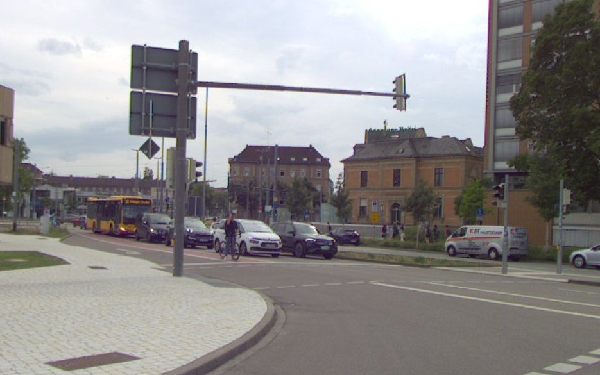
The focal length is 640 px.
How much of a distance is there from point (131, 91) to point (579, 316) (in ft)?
38.2

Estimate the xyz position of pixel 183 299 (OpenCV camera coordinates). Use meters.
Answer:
(-2.13, 1.94, 11.31)

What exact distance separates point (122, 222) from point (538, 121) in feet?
99.0

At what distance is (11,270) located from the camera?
1565cm

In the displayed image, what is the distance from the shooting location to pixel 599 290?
17.1 m

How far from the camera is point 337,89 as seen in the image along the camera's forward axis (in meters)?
20.0

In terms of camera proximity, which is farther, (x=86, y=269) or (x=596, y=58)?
(x=596, y=58)

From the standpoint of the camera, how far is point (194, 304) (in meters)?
10.5

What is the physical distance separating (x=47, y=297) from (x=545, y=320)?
839cm

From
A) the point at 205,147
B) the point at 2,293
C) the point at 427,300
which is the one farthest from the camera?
the point at 205,147

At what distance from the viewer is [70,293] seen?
1158cm

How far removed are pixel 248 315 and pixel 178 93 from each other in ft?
30.6

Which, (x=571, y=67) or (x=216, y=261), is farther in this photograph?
(x=571, y=67)

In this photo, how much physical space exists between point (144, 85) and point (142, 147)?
5.26 feet

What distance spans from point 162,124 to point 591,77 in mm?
32618

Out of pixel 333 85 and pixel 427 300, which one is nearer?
pixel 427 300

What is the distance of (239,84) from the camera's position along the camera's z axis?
18.1 meters

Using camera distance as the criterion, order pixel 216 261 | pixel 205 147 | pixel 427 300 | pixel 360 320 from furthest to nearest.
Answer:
1. pixel 205 147
2. pixel 216 261
3. pixel 427 300
4. pixel 360 320

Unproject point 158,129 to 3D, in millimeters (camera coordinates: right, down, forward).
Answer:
(-3897, -1519, 17160)

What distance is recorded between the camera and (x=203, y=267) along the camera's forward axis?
20.1m

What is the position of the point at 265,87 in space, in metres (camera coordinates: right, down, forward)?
(-1.04, -2.76, 18.43)

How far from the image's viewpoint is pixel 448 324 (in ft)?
32.3

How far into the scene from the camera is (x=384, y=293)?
13.7 m
